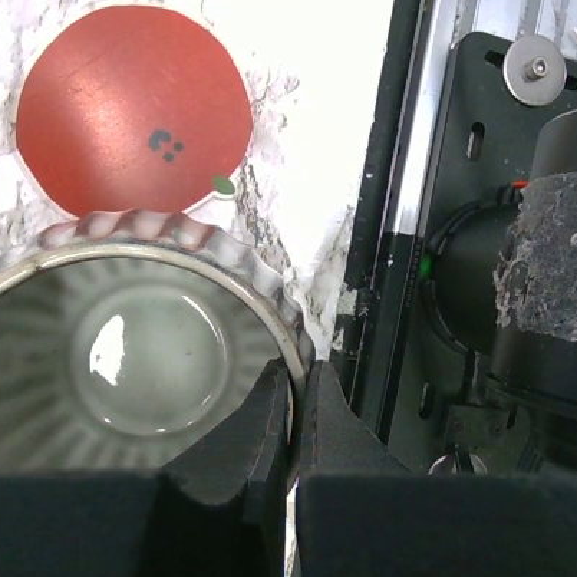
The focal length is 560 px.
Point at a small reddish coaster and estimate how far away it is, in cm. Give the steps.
Pixel: (137, 116)
Opposite edges: (18, 114), (248, 104)
Size in pixels = √((248 − 18)² + (114 − 104)²) = 230 px
True size ≈ 8.3 cm
Distance from the camera = focal length × true size / size in pixels = 560 × 8.3 / 230 = 20.2 cm
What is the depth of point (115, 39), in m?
0.206
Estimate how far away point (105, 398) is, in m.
0.176
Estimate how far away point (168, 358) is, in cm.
17.9
